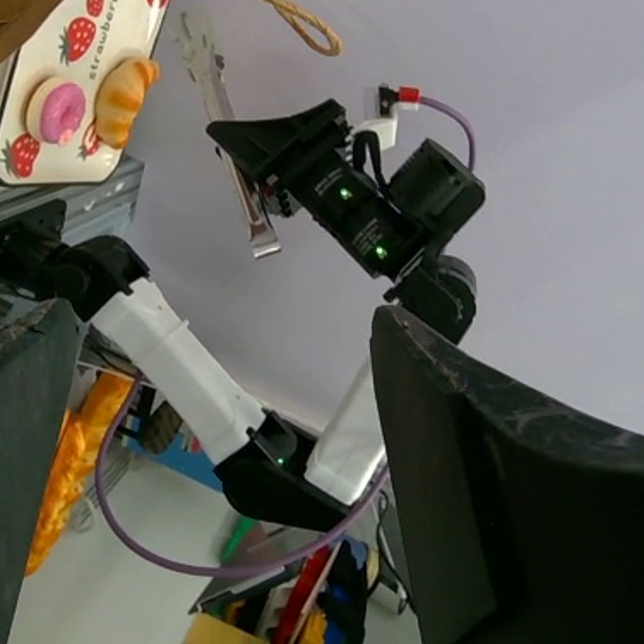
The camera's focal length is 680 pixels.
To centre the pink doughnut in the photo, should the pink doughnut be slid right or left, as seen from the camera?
right
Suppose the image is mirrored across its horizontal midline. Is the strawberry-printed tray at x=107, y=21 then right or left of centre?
left
